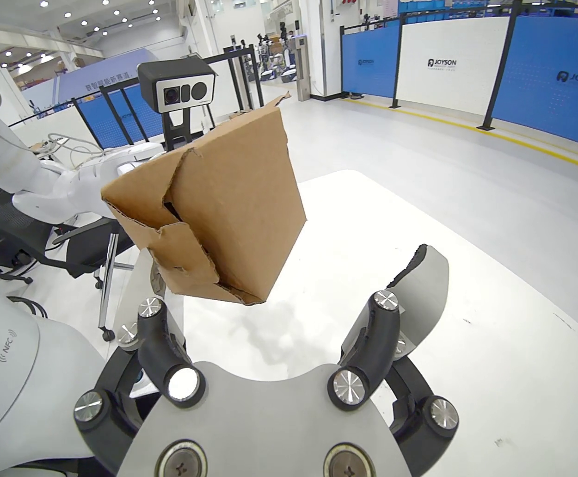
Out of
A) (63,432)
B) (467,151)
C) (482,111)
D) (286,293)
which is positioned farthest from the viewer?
(482,111)

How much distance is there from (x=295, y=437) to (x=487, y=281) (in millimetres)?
482

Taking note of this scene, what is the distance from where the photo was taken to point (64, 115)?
261.9 centimetres

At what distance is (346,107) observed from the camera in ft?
12.248

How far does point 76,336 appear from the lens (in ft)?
1.020

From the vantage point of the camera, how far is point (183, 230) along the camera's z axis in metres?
0.106

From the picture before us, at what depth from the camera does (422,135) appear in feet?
7.958

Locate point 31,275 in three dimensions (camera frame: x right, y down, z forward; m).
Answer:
(-2.156, 0.310, 1.635)

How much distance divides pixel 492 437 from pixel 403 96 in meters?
3.830

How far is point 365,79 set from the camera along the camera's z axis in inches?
136.89

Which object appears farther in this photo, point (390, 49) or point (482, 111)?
point (390, 49)

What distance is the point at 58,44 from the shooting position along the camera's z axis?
3.536m

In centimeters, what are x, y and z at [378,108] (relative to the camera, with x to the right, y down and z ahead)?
(136.4, -201.5, 345.3)

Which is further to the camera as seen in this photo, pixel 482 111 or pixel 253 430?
pixel 482 111

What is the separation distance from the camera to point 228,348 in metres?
0.371

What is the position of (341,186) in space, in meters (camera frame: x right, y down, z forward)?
(0.152, -0.155, 0.696)

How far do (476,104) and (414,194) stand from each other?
170.9cm

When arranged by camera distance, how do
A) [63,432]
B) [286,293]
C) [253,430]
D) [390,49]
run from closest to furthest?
1. [253,430]
2. [63,432]
3. [286,293]
4. [390,49]

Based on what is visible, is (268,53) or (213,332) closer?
(213,332)

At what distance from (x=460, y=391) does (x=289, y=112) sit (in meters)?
4.578

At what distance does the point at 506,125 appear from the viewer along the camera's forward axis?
218.5cm

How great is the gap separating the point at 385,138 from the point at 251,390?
9.629 ft

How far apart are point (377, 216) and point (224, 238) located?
51.4cm
